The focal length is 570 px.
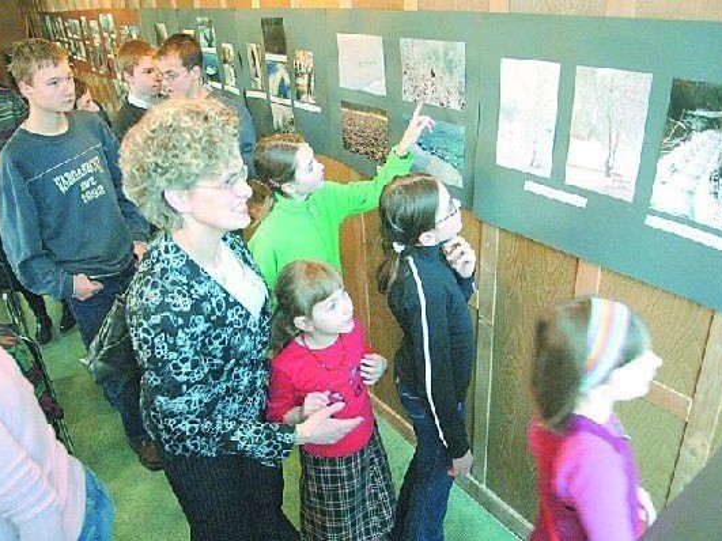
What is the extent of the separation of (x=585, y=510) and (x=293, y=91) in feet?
6.96

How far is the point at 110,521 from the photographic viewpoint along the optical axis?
1420mm

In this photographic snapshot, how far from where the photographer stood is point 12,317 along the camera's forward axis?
3.05 m

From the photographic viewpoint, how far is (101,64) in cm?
499

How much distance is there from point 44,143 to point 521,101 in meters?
1.78

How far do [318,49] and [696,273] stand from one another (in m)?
1.63

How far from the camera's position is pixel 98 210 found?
7.79ft

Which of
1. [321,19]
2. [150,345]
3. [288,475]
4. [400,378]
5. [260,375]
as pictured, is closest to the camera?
[150,345]

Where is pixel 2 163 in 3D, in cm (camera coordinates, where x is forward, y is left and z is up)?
(214, 135, 40)

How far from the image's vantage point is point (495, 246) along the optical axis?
1839 mm

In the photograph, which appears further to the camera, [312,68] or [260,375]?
[312,68]

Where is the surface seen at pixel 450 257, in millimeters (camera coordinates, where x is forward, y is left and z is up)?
(1736, -272, 39)

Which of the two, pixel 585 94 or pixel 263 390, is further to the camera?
pixel 263 390

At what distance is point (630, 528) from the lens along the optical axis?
106 cm

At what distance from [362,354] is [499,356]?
52 centimetres

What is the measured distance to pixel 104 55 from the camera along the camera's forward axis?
484 cm

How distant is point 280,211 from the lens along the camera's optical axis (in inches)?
77.9

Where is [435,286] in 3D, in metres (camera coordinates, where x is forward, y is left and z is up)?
(1.61, -0.21, -0.04)

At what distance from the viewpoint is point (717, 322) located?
130 centimetres

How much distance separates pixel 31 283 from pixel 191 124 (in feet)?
4.69

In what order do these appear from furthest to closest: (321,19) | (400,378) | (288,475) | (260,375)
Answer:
(288,475) > (321,19) > (400,378) > (260,375)

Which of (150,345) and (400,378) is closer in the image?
(150,345)

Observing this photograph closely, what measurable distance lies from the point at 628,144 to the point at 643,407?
0.72 m
